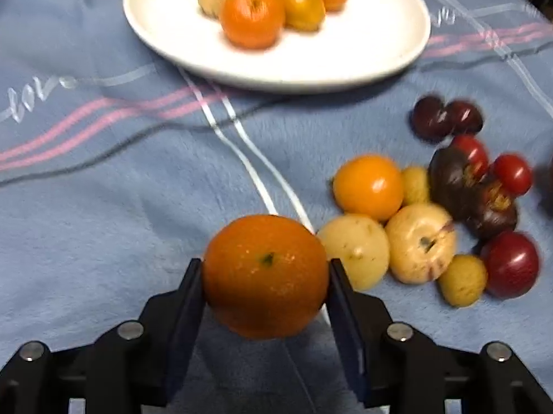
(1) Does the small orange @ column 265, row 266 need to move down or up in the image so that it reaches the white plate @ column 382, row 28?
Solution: up
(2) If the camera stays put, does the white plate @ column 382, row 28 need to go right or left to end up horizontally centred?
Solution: left
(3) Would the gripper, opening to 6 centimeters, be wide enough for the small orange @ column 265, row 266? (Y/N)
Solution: Y
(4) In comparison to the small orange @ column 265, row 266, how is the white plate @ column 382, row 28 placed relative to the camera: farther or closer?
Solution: farther
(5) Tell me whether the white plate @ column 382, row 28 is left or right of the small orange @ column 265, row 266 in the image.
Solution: right
